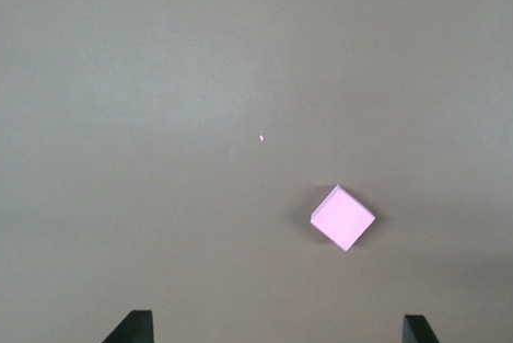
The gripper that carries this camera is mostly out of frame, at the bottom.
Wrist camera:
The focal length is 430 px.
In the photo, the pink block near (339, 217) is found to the right of the gripper.
